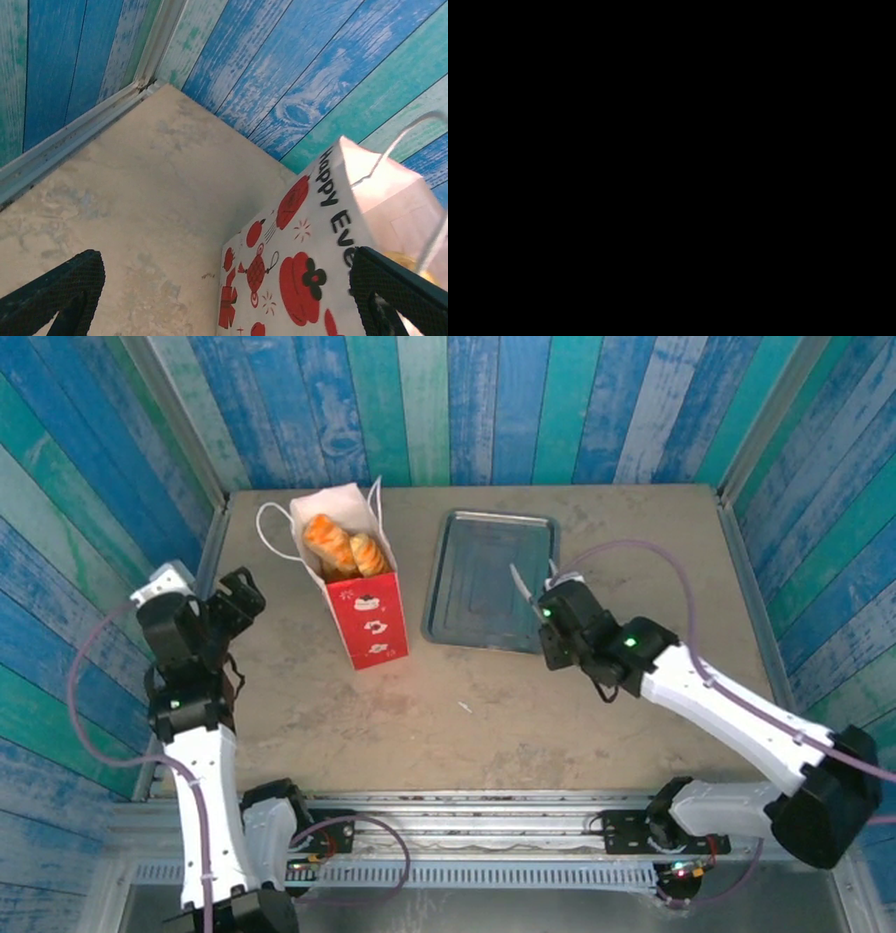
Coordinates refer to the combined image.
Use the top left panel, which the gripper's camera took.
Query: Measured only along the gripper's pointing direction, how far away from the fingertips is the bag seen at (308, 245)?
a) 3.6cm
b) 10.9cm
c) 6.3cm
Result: b)
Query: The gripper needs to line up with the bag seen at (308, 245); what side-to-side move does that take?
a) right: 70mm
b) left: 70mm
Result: a)
